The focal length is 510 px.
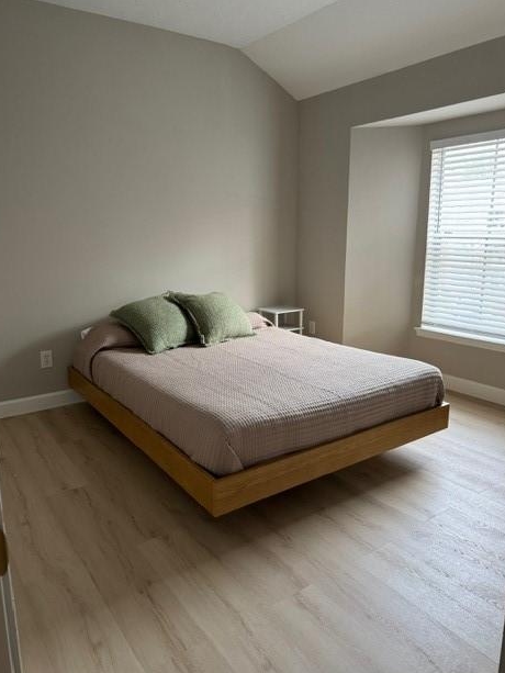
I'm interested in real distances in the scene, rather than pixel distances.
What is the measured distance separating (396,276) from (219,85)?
7.25 ft

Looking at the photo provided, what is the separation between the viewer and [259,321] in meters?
4.18

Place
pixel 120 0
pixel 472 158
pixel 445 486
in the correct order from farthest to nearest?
pixel 472 158
pixel 120 0
pixel 445 486

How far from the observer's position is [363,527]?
7.63 feet

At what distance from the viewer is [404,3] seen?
3104 millimetres

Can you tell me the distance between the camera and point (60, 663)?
160 centimetres

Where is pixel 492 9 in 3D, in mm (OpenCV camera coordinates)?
(1366, -1863, 2897)

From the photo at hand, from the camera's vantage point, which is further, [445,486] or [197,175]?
[197,175]

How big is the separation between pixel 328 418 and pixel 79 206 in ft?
7.80

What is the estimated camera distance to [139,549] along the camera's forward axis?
7.05 feet

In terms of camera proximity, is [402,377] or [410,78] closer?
[402,377]

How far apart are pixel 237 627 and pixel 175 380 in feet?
4.34

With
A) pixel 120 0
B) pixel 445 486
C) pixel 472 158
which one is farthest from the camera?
pixel 472 158

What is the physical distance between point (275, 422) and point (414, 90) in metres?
2.73

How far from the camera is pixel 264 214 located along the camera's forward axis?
15.0 feet

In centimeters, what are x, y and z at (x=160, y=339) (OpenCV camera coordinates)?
(-61, 2, 341)

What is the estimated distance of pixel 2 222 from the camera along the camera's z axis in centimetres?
335

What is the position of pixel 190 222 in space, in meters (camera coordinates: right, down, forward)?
(-0.51, -0.93, 4.15)

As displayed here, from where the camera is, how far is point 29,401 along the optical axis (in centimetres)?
364

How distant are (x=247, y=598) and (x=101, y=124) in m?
3.20

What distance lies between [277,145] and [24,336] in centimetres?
268

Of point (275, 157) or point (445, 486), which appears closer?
point (445, 486)

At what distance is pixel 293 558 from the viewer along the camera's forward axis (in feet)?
6.91
